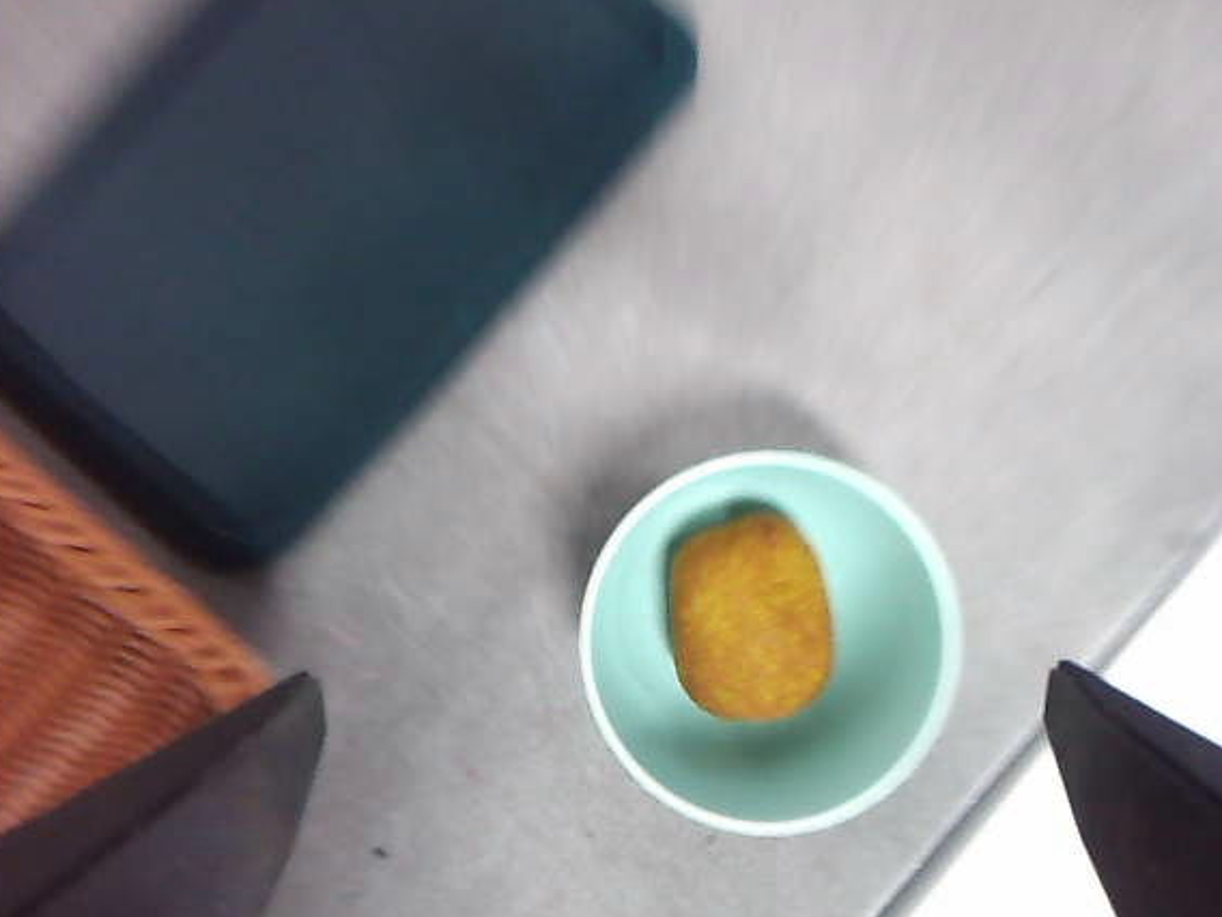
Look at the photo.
Find the true width of the mint-green bowl at <794, 776>. Tell me briefly.
4.8in

